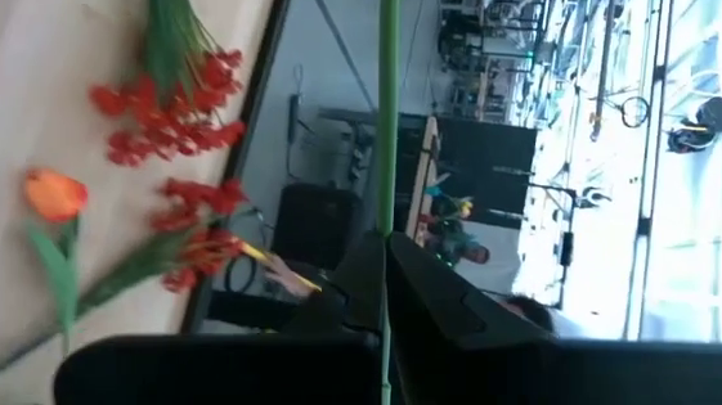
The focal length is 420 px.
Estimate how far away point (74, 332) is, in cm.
37.9
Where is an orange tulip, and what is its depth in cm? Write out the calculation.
Pixel: (54, 192)
Endpoints: (44, 216), (62, 175)
Apparent span = √((62 − 44)² + (216 − 175)²) = 45 px
Physical span ≈ 3.4 cm
Distance from the camera = focal length × physical span ÷ apparent span = 420 × 3.4 ÷ 45 = 31.7 cm
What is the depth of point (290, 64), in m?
2.408
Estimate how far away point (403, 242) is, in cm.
9.7
